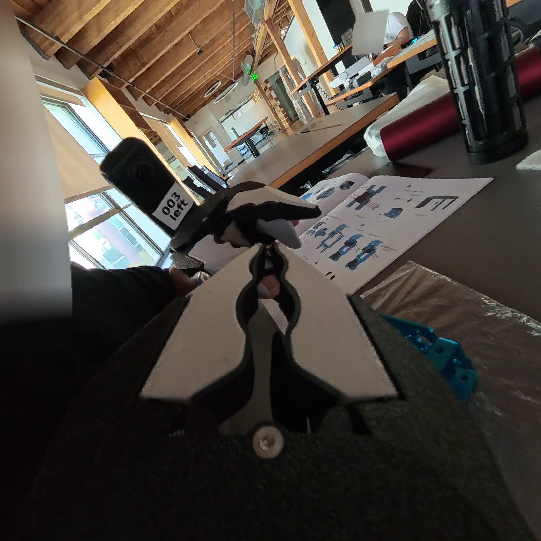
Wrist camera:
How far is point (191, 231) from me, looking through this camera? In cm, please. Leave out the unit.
23.6
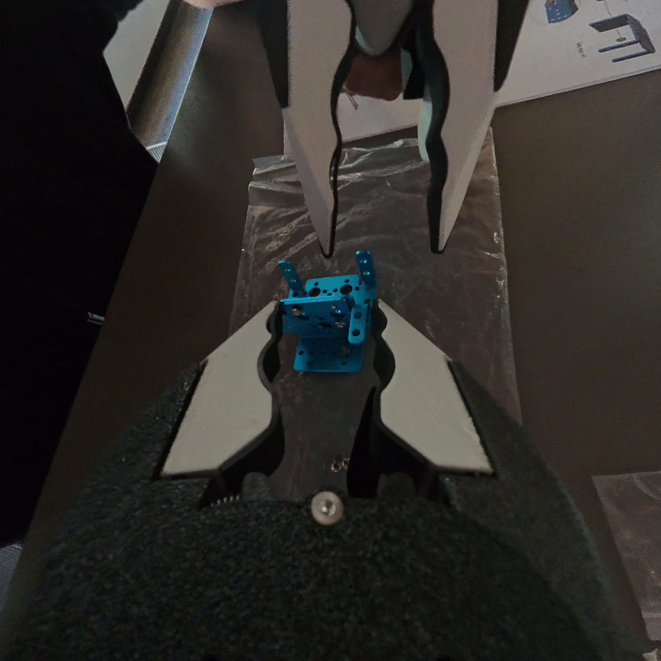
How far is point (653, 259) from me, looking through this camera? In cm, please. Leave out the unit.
14.9
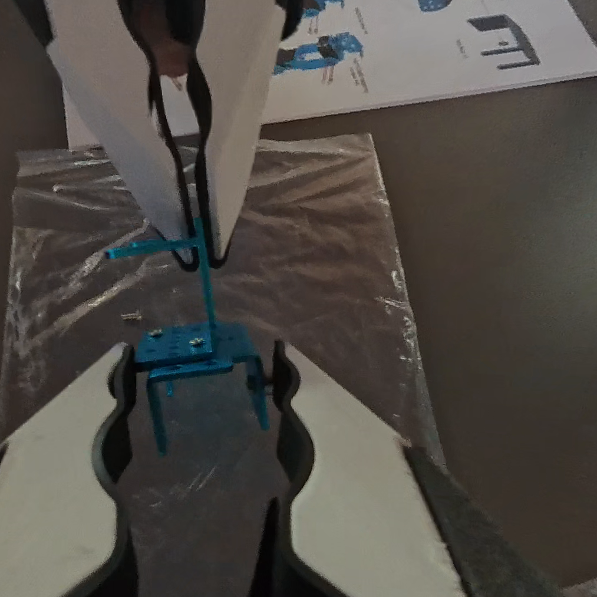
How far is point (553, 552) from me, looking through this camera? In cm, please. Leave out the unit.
17.8
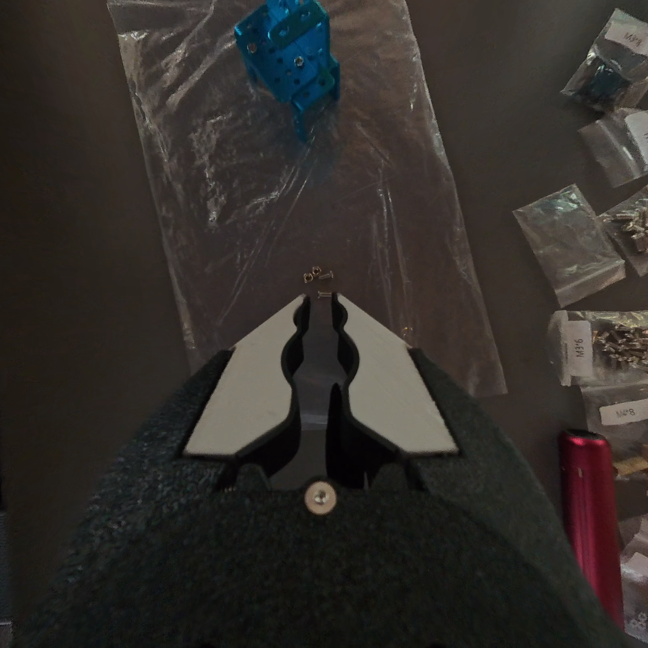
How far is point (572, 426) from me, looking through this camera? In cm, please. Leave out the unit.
14.9
